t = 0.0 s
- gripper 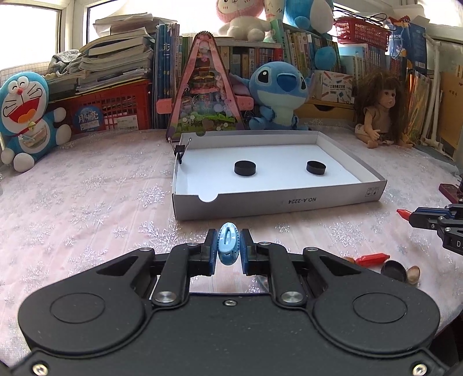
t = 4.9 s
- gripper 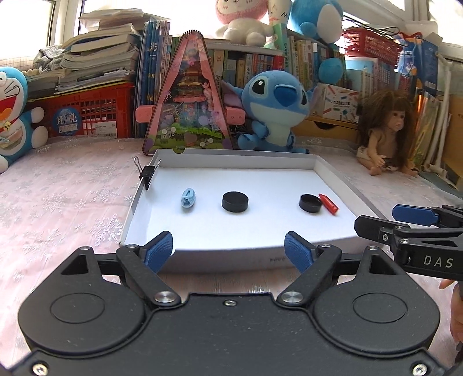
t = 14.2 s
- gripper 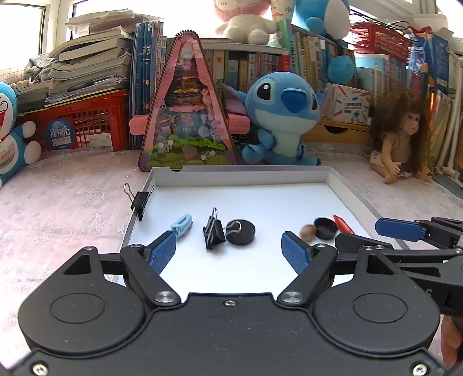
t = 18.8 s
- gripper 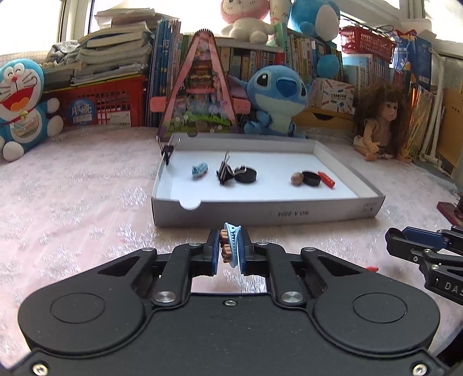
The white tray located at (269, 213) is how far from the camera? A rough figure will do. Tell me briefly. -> About 222 mm from the camera.
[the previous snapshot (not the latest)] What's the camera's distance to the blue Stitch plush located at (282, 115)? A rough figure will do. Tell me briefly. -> It's 357 mm away.
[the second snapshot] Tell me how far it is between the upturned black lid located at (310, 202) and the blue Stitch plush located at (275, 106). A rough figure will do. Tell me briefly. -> The distance is about 210 mm.
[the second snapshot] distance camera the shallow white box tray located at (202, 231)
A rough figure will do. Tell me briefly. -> Roughly 232 mm.
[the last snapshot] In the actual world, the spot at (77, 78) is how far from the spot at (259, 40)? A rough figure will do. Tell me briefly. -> The distance is about 506 mm.
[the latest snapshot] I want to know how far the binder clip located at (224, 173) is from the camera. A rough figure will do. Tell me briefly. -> Close to 299 mm.
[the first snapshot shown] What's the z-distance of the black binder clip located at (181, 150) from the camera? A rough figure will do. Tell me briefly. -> Approximately 332 mm.
